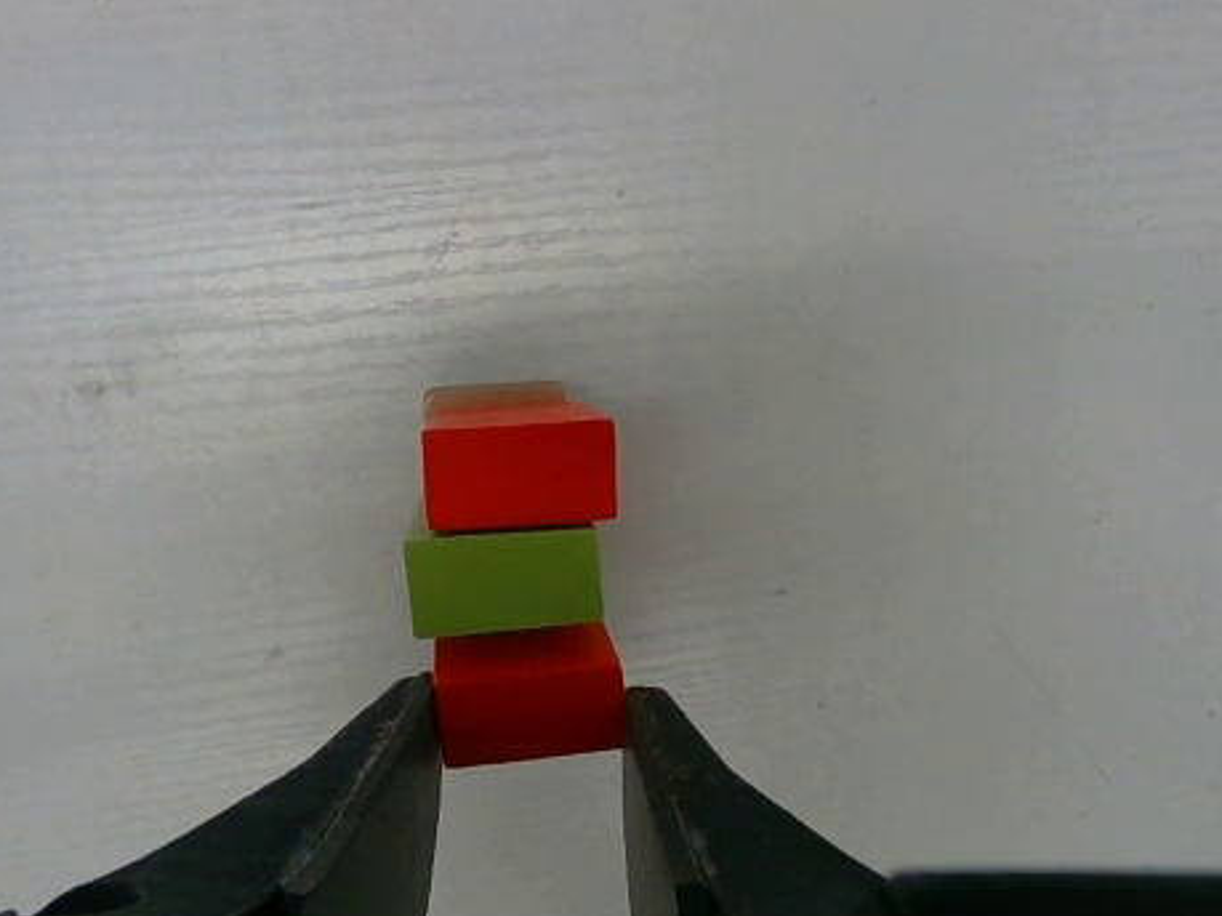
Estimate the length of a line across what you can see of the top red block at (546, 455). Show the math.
Physical size ~ 2.4 cm
Opposite edges: (425, 462), (616, 452)
Apparent size = sqrt((616 - 425)**2 + (462 - 452)**2) = 191 px
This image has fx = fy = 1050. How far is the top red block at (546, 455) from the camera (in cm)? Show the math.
Distance from the camera = focal length * physical size / apparent size = 1050 * 2.4 / 191 = 13.2 cm
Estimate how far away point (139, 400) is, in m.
0.20
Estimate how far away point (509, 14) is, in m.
0.18
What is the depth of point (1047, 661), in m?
0.22
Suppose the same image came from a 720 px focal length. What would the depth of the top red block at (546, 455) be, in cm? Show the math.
Distance from the camera = focal length * physical size / apparent size = 720 * 2.4 / 191 = 9.0 cm
